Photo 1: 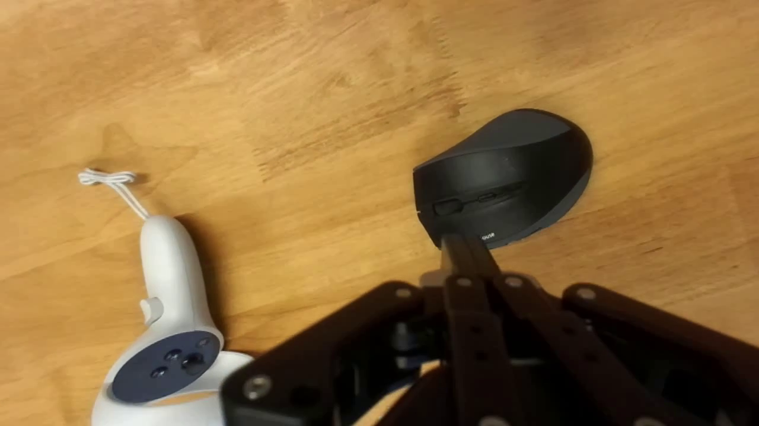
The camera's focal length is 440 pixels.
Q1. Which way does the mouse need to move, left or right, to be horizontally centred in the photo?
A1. left

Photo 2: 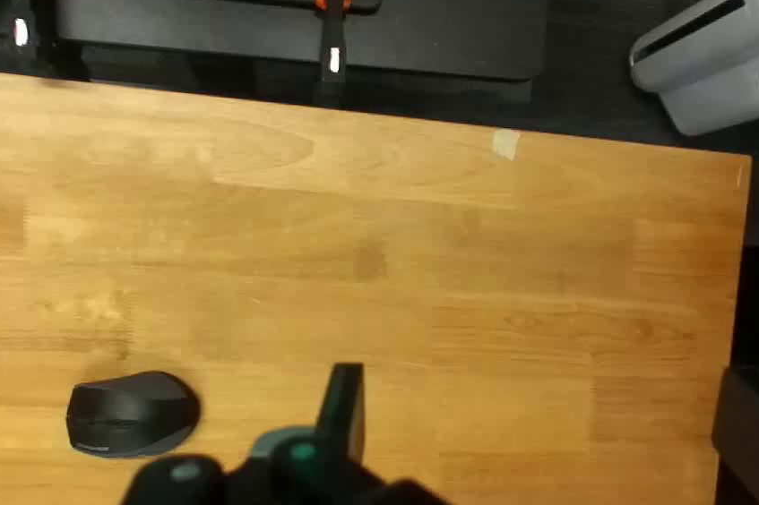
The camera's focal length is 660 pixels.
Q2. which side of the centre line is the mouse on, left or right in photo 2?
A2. left

